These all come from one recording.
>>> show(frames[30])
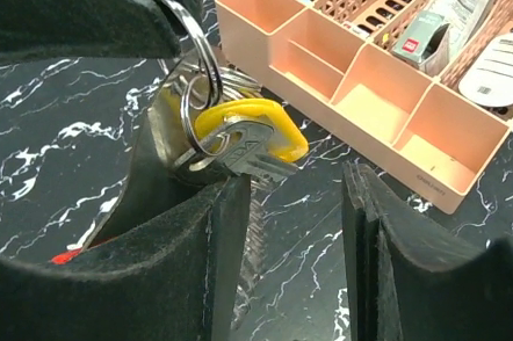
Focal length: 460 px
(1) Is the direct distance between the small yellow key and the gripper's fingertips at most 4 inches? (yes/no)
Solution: yes
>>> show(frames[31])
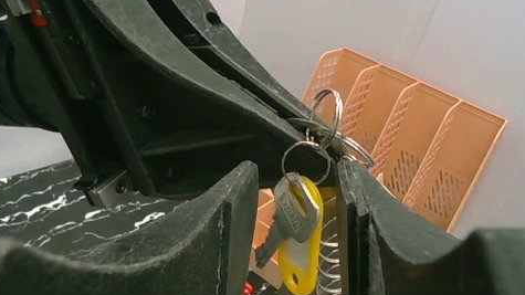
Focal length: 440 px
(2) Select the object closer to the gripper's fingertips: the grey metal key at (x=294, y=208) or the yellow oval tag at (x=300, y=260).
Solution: the grey metal key
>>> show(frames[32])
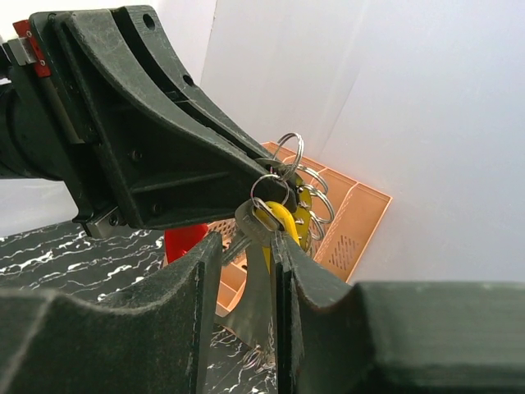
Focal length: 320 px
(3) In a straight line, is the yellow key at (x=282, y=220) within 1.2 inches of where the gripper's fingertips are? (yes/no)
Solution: yes
